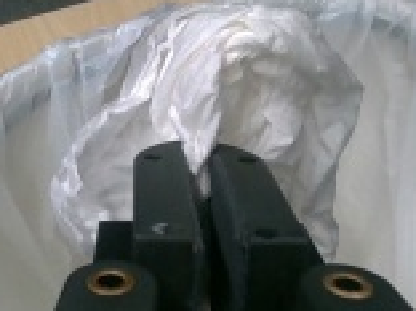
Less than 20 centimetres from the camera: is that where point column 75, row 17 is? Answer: No.
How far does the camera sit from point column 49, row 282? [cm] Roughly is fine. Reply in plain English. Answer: The estimated depth of point column 49, row 282 from the camera is 24 centimetres.
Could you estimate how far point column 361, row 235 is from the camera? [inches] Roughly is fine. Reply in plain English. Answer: The z-distance from the camera to point column 361, row 235 is 12 inches.
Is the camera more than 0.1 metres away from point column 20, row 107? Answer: Yes.
